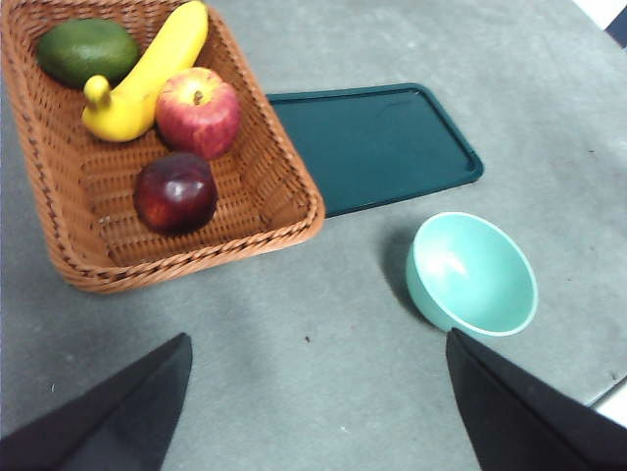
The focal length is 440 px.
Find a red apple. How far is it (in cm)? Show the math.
Location: (198, 110)
Edges: (159, 97), (239, 125)
Apparent size = sqrt((239 - 159)^2 + (125 - 97)^2) = 85 px
Actual size ≈ 6.7 cm
Distance = focal length * actual size / apparent size = 440 * 6.7 / 85 = 34.7 cm
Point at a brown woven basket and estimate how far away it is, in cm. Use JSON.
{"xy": [285, 210], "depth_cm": 37.9}
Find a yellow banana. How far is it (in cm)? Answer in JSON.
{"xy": [148, 74], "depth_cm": 38.4}
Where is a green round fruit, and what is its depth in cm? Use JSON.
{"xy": [86, 50], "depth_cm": 38.0}
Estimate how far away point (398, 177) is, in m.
0.499
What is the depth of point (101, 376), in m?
0.305
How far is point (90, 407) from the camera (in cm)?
8.4
